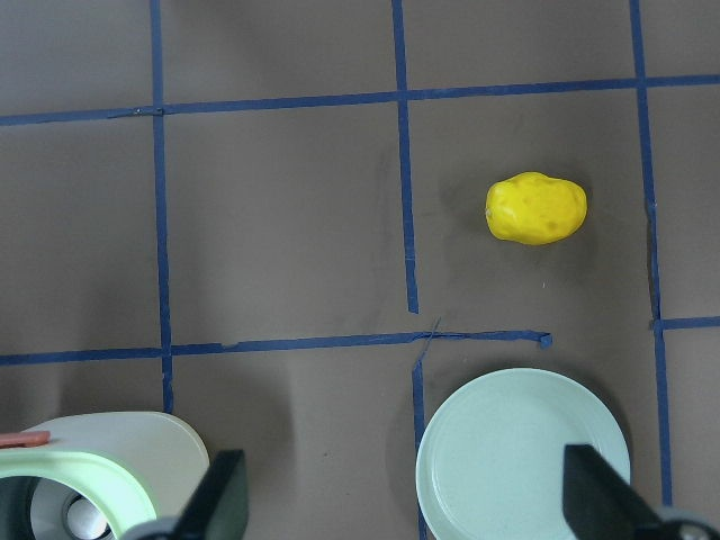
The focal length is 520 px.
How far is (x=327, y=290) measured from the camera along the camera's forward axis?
50.8cm

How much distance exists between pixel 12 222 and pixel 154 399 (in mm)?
226

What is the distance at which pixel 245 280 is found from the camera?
51.0 centimetres

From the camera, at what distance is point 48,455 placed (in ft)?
1.141

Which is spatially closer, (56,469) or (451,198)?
(56,469)

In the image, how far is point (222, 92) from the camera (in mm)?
513

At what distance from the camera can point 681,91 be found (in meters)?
0.508

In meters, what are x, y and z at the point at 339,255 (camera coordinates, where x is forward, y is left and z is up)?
(0.509, 0.027, 0.010)

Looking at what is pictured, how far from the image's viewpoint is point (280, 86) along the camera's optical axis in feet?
1.682

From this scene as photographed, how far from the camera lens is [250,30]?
51.4cm

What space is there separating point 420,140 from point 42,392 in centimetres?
44.7

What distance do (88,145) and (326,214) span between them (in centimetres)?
24.6

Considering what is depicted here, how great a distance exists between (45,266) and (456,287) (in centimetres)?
40.5

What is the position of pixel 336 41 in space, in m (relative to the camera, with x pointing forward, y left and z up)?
(0.513, 0.030, 0.223)

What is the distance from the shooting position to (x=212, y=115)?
1.682 feet

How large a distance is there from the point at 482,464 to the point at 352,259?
0.231 m

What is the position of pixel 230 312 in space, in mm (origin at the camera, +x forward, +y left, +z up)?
(509, 134, -45)

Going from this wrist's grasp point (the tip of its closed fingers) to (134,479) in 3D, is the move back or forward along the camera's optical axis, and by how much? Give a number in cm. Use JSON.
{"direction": "forward", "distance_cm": 19.3}

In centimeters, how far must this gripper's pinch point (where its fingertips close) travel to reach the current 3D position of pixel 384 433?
36.0

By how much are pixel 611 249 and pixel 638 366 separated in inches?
4.58

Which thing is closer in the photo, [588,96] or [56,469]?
[56,469]

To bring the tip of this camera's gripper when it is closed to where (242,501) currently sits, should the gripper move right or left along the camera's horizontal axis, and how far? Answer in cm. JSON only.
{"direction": "left", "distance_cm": 4.5}

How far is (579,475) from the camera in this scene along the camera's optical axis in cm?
13.5

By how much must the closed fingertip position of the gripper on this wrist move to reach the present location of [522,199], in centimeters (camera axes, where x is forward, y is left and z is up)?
(29.4, -12.5, 11.8)

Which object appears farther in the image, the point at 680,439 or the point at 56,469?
the point at 680,439
